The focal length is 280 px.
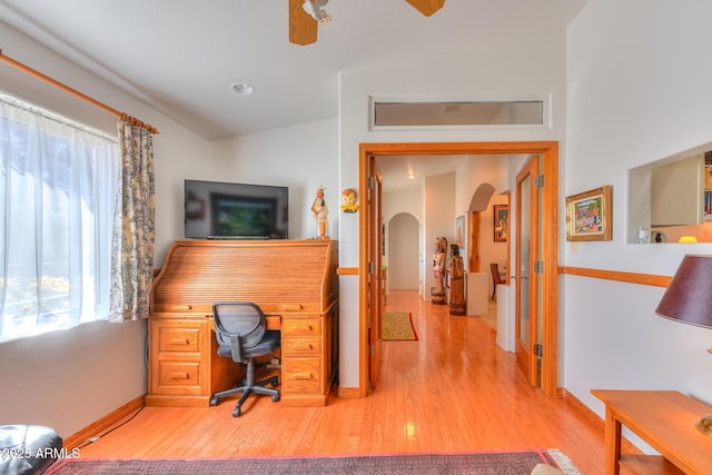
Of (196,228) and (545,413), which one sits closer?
(545,413)

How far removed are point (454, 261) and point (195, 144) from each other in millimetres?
4402

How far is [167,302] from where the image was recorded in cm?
235

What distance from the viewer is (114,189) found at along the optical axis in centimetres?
211

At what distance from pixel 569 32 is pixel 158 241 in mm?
3910

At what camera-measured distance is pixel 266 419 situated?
2092 millimetres

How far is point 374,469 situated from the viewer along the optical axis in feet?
5.24

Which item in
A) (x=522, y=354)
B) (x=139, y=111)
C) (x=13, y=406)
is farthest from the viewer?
(x=522, y=354)

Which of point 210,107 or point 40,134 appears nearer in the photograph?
point 40,134

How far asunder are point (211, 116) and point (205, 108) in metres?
0.14

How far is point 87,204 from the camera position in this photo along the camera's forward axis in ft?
6.38

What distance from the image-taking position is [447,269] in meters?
5.84

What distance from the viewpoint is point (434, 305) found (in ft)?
20.1

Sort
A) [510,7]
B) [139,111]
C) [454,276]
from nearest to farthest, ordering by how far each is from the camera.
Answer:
1. [510,7]
2. [139,111]
3. [454,276]

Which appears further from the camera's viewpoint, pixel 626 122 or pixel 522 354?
pixel 522 354

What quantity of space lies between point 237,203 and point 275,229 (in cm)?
45

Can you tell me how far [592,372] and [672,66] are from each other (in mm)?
1947

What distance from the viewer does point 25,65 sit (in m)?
1.62

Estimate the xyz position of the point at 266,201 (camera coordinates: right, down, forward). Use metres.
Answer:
(-0.93, -0.37, 2.94)

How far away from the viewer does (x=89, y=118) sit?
1.95 metres

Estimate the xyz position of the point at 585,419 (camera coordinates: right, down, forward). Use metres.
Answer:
(1.65, 1.31, 2.04)

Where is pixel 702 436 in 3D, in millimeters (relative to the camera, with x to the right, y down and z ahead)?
(1246, 716, 1021)

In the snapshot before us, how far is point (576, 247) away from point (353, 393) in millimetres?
2162
